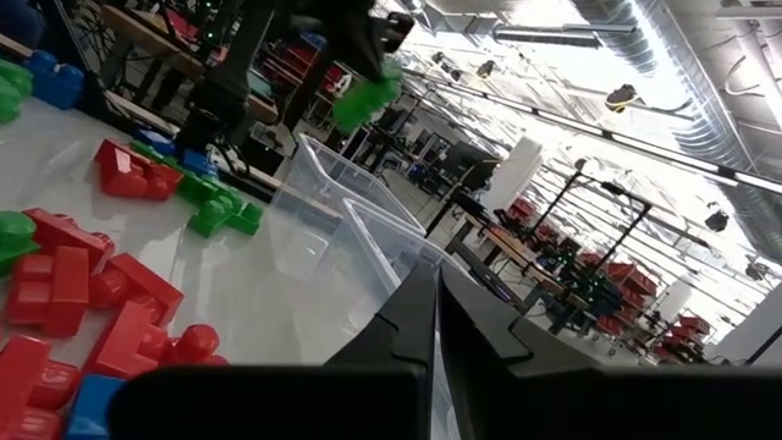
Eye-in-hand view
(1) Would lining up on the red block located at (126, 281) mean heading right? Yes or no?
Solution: no
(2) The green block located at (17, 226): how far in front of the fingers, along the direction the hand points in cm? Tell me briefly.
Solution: About 17 centimetres along the axis.
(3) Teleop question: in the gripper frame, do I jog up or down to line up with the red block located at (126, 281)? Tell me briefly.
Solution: The gripper should go down.
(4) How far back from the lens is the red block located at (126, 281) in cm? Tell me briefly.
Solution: 31 centimetres from the camera.
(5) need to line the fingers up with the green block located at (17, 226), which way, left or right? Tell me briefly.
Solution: Should be left.
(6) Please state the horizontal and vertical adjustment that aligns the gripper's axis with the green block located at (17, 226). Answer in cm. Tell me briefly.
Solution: It's 28 centimetres to the left and 5 centimetres down.
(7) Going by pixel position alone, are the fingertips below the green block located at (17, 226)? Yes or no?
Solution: Yes.
